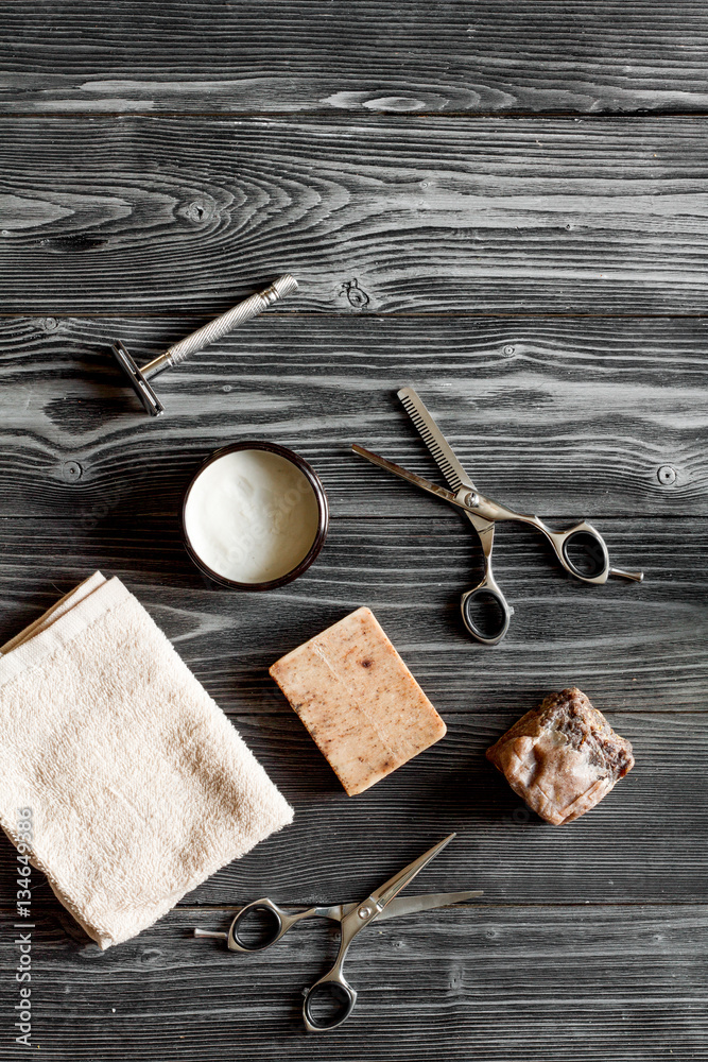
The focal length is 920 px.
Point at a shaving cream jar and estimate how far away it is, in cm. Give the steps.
Pixel: (254, 516)
Opposite edges: (221, 583), (288, 449)
Size in pixels = sqrt((288 - 221)**2 + (583 - 449)**2) = 150 px
Actual size ~ 7.9 cm
Distance = focal length * actual size / size in pixels = 920 * 7.9 / 150 = 48.5 cm
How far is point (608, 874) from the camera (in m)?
0.509
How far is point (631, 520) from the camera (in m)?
0.514
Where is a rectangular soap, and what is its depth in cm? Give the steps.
Pixel: (358, 700)
Opposite edges: (317, 634), (400, 766)
Size in pixels = sqrt((400 - 317)**2 + (766 - 634)**2) = 156 px
Actual size ~ 8.3 cm
Distance = focal length * actual size / size in pixels = 920 * 8.3 / 156 = 48.9 cm
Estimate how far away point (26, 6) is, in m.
0.503
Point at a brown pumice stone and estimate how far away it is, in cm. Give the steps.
Pixel: (562, 756)
Opposite edges: (500, 770), (628, 742)
Size in pixels = sqrt((628 - 500)**2 + (770 - 742)**2) = 131 px
Actual size ~ 6.9 cm
Distance = focal length * actual size / size in pixels = 920 * 6.9 / 131 = 48.5 cm
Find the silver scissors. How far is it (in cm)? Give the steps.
Pixel: (483, 519)
Opposite edges: (398, 396), (640, 581)
Size in pixels = sqrt((640 - 398)**2 + (581 - 396)**2) = 305 px
Actual size ~ 16.7 cm
Distance = focal length * actual size / size in pixels = 920 * 16.7 / 305 = 50.4 cm
